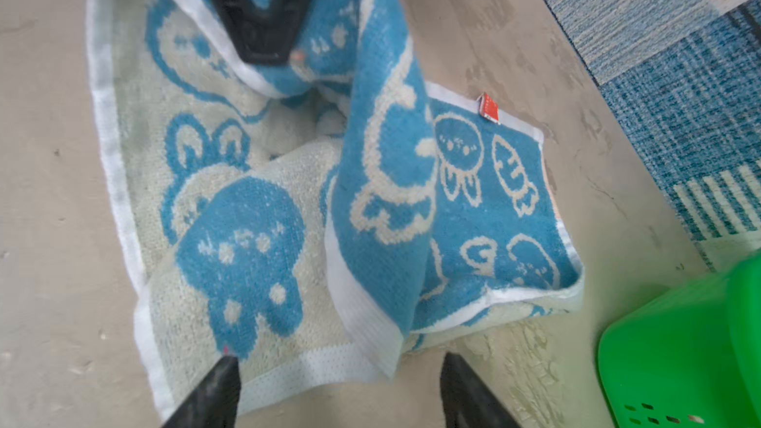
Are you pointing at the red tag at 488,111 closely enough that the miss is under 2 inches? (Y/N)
N.

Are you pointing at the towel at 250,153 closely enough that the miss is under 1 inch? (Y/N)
N.

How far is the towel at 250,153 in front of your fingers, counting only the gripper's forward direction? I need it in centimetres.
That'd be 8.6 centimetres.

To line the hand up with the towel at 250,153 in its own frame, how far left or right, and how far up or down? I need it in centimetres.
Shift 4.1 centimetres left and 3.2 centimetres up.

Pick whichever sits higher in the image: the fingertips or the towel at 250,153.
In the image, the towel at 250,153 appears higher than the fingertips.

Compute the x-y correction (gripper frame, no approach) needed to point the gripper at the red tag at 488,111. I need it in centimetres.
Move 12.3 centimetres right and 2.1 centimetres up.

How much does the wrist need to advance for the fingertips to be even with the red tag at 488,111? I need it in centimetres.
The red tag at 488,111 is 20.5 centimetres ahead.

